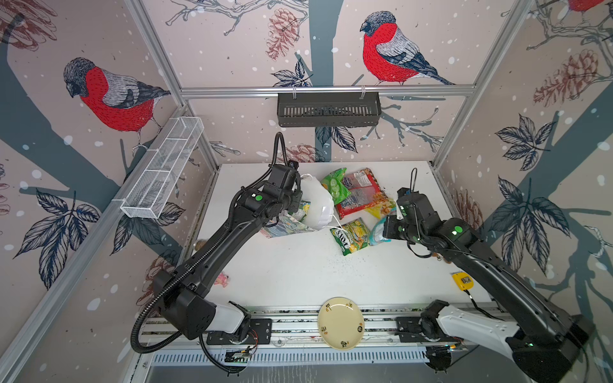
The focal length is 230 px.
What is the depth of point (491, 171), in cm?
88.1
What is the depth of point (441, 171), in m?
1.27
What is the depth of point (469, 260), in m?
0.46
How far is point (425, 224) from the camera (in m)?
0.52
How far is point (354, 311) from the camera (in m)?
0.78
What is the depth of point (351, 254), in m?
0.90
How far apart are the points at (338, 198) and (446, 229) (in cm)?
49.8
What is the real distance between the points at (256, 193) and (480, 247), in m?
0.48
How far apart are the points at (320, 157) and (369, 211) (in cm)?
41.0
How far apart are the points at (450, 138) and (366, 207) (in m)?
0.56
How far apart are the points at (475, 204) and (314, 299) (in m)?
0.76
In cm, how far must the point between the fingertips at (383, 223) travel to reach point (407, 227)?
15.4
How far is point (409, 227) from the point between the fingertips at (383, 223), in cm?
16.1
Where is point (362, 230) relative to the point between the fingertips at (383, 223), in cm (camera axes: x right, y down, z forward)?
-2.9, 6.2, 19.7
